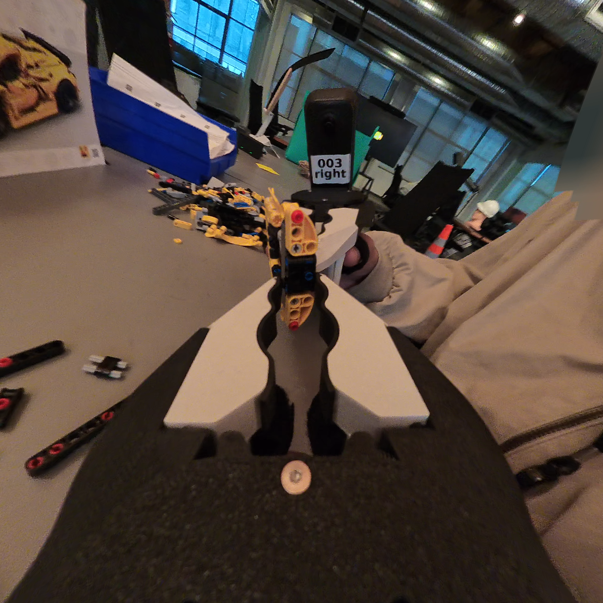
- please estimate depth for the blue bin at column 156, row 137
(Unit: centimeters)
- 47.7 centimeters
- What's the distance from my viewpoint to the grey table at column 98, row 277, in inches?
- 9.4 inches
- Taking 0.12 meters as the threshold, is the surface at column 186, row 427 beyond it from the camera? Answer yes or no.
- No
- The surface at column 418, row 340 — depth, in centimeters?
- 38.7 centimeters
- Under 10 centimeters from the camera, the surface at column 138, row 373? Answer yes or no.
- No
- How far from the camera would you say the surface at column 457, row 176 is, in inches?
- 45.7 inches
